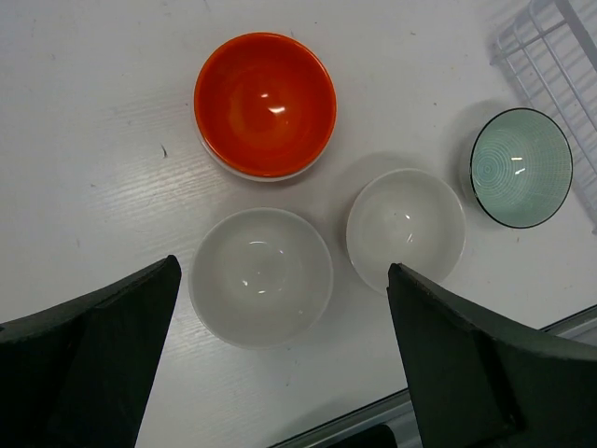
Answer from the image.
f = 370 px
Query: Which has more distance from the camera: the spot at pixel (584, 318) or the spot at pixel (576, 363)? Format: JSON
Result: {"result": "spot at pixel (584, 318)"}
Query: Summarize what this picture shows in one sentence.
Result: Seen from above, four bowls, one orange, two off-white and one pale green, sit on a light surface near a white wire rack, with dark gripper fingers at the lower edge.
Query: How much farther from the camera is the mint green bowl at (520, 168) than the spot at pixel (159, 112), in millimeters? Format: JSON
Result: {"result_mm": 57}
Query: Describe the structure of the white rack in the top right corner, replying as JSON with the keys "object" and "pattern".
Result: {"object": "white rack", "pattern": "parallel bars with open gaps"}
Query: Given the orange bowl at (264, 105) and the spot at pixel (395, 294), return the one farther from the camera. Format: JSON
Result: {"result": "orange bowl at (264, 105)"}
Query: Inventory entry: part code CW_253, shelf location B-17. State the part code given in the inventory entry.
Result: CW_253
